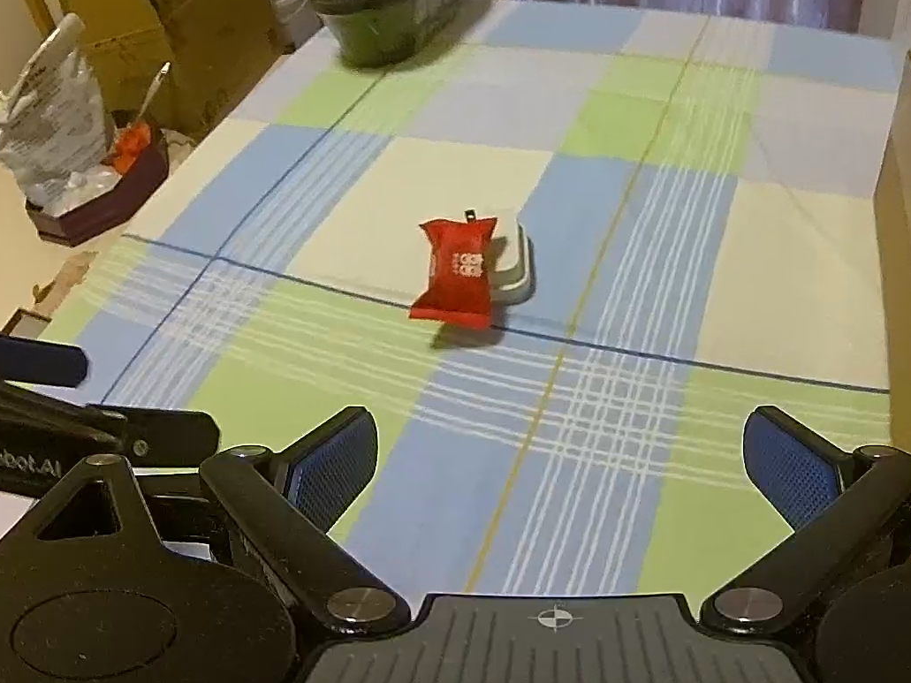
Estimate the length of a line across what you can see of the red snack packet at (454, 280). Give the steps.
True span ≈ 6.1 cm
Edges: (449, 322), (462, 221)
Apparent span = √((462 - 449)² + (322 - 221)²) = 102 px
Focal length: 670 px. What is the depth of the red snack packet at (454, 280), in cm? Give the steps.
Distance = focal length · true span / apparent span = 670 · 6.1 / 102 = 40.1 cm
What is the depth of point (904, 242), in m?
0.35
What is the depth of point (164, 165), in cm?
106.0
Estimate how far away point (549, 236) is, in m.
0.46
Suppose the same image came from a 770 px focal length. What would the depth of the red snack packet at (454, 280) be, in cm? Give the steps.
Distance = focal length · true span / apparent span = 770 · 6.1 / 102 = 46.0 cm
